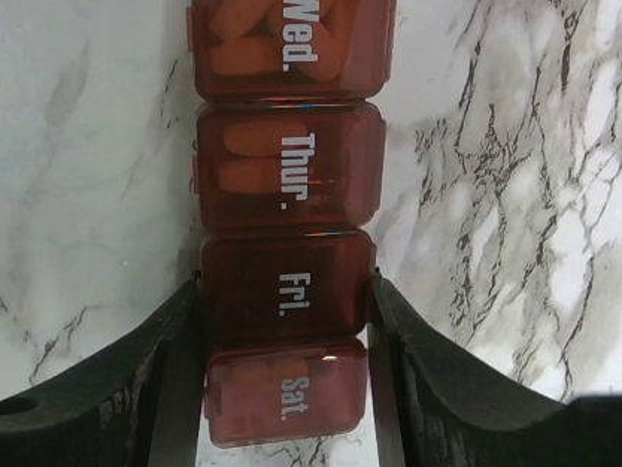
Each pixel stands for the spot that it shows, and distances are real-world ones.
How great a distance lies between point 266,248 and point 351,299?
25mm

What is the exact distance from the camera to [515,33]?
5.84 inches

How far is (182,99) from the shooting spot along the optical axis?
5.33 inches

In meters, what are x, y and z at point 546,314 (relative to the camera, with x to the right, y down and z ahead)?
(0.075, 0.025, 0.185)

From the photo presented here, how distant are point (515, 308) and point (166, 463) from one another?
120 mm

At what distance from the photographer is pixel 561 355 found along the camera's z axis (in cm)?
19.4

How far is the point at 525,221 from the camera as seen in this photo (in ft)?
0.56

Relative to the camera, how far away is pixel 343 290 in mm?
136

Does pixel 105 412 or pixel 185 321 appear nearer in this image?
pixel 105 412

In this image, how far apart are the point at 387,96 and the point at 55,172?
0.08 m

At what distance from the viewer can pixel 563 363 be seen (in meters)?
0.20

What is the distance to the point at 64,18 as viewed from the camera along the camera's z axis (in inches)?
4.86

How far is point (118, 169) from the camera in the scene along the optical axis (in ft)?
0.45

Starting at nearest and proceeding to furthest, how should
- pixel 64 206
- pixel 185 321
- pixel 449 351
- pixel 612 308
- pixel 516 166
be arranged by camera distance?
pixel 449 351 < pixel 185 321 < pixel 64 206 < pixel 516 166 < pixel 612 308

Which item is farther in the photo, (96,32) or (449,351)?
(96,32)

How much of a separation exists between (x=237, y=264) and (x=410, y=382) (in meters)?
0.05

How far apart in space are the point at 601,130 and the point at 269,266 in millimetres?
106

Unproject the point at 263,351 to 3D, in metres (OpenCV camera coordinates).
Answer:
(-0.011, 0.027, 0.134)

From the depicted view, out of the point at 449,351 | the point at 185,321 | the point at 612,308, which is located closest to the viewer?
the point at 449,351

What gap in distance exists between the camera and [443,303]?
17.4cm

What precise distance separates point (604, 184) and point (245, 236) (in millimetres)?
112

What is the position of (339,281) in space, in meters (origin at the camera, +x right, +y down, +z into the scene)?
(0.006, 0.011, 0.134)

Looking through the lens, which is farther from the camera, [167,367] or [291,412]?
[291,412]
